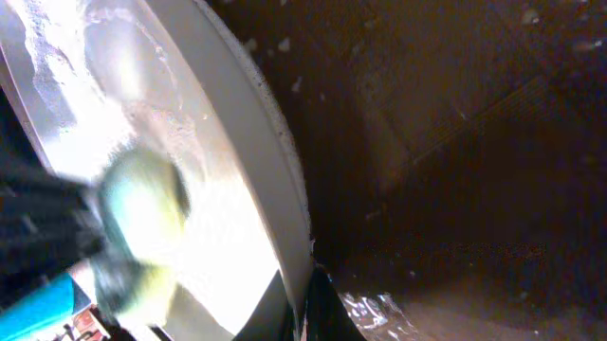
**Question:** Depth reading at the dark wet tray floor @ (455, 142) (inches)? Digits only.
**Answer:** 2.2

**Question:** Can you tell how far point (310, 94) is from the camera (inches)? Digits only.
**Answer:** 2.9

**Question:** What depth would a depth sensor at the camera report for the sponge @ (142, 227) (inches)? Digits only.
**Answer:** 5.3

**Question:** Find the distance between point (193, 183) and the dark wet tray floor @ (455, 142). I need it in inches. Digits only.
**Answer:** 3.5

**Question:** Tell me how far into the scene point (218, 166) sits, measured from the camera. I need it in inches. Digits only.
**Answer:** 4.0

**Question:** quick check: point (337, 19) or point (338, 236) closer to cam?
**Answer:** point (337, 19)

